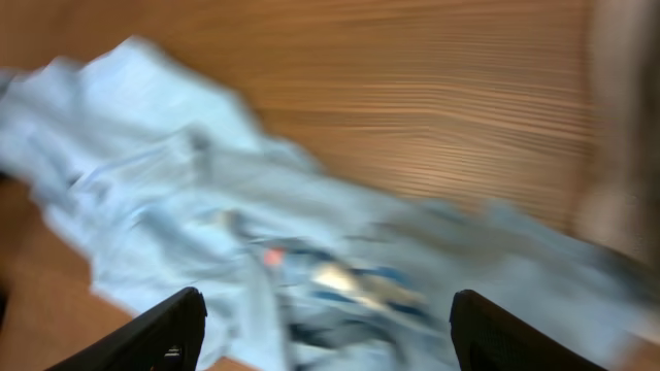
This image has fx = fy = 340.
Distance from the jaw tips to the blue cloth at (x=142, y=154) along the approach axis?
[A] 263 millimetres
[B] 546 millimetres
A
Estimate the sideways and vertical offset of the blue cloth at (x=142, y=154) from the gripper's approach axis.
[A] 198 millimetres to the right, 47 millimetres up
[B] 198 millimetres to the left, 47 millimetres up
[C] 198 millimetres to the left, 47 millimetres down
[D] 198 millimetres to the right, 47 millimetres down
C
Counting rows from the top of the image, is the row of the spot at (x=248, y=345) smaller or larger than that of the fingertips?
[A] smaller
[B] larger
B
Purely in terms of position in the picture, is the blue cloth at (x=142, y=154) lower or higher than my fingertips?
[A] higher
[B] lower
A
